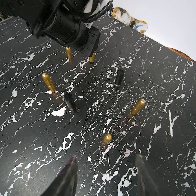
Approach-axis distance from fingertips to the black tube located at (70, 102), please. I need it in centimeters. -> 17.2 cm.
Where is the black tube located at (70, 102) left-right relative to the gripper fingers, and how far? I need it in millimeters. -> Left 94 mm.
